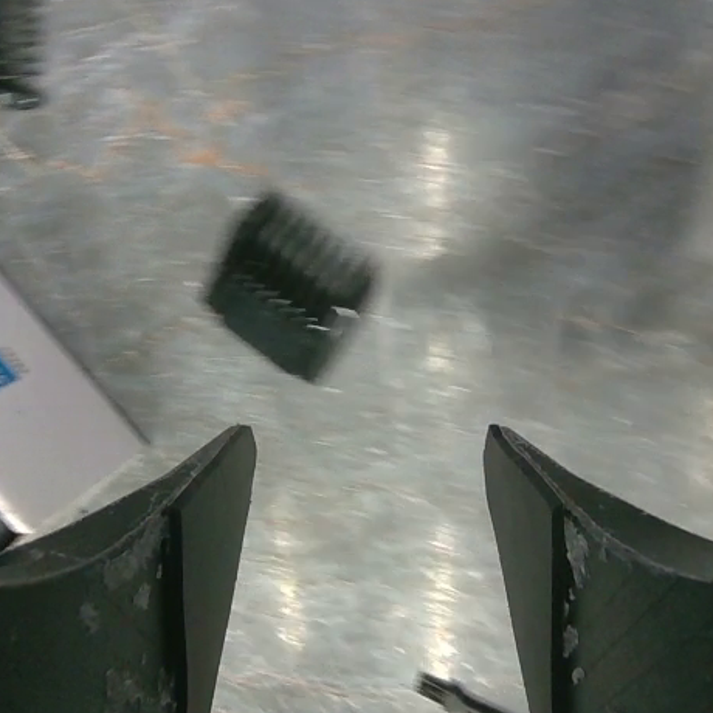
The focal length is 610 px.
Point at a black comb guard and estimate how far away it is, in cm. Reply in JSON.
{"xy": [292, 285], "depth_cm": 18.7}
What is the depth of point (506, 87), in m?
0.15
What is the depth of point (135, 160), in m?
0.20
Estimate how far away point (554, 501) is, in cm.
9.6
